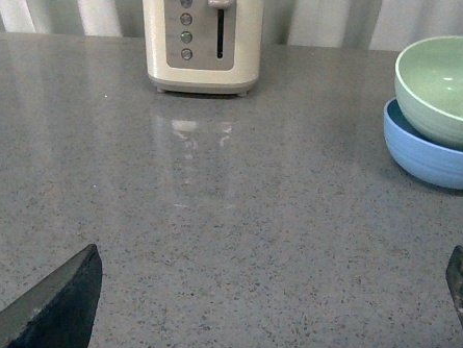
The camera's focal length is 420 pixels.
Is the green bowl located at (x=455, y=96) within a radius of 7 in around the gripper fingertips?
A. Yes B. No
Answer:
B. No
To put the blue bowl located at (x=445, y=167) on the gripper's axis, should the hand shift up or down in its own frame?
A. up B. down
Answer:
B. down
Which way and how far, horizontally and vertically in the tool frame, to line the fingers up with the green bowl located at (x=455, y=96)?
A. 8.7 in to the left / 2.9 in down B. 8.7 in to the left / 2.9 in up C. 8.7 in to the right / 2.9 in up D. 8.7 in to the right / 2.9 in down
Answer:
D. 8.7 in to the right / 2.9 in down
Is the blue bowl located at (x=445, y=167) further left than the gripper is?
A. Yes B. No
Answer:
B. No
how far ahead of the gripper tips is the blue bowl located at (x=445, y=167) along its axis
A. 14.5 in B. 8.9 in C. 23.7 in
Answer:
B. 8.9 in
